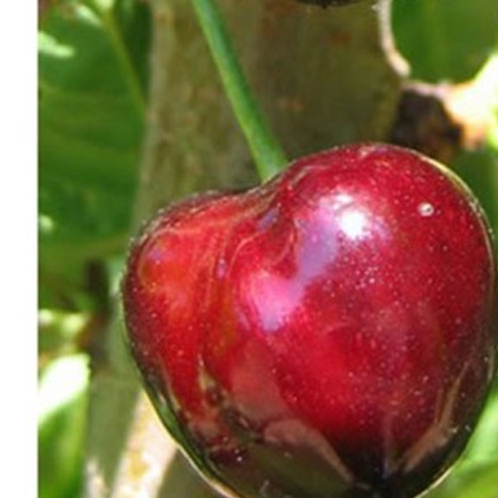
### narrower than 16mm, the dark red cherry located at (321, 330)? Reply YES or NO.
NO.

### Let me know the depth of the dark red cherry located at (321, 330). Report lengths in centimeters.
I'd estimate 25.3cm.

